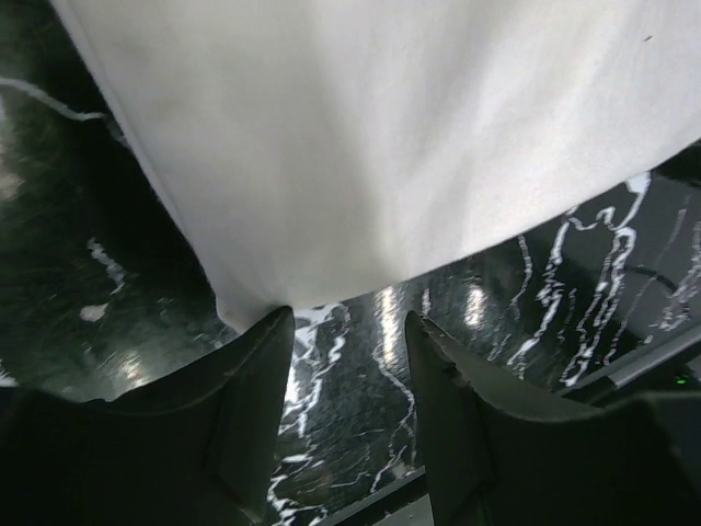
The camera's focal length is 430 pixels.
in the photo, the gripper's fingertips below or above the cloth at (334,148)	below
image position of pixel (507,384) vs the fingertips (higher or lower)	lower
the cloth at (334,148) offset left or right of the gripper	0.3 centimeters to the left
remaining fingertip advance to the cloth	1.4 centimeters
